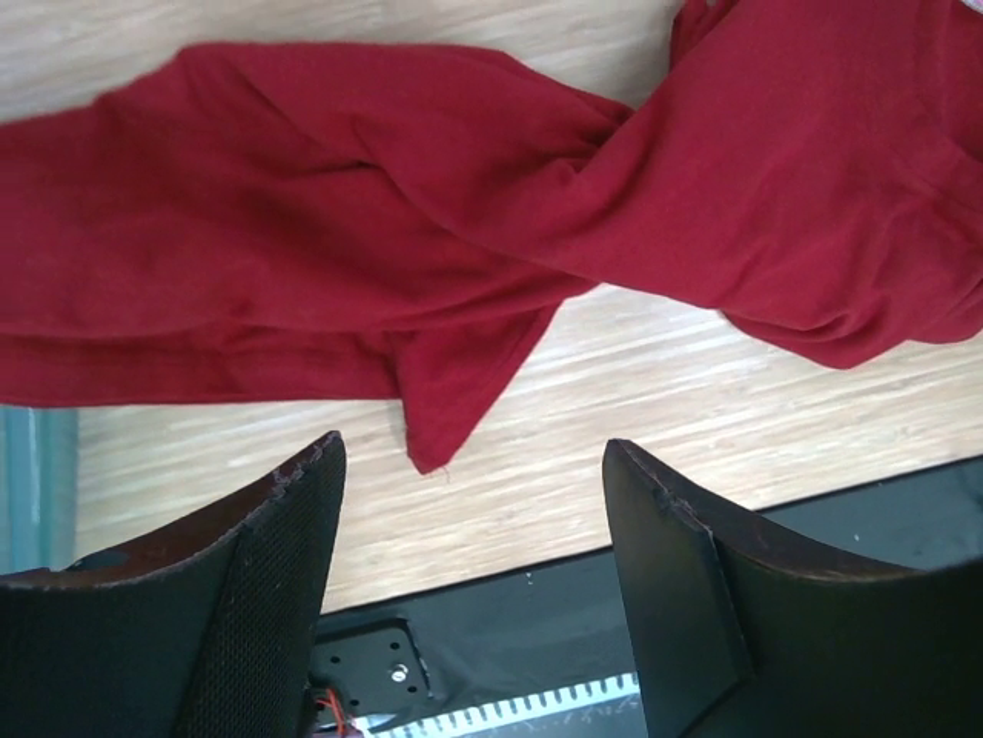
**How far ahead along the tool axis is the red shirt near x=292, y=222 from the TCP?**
Roughly 143 millimeters.

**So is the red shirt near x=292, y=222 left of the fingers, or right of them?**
Left.

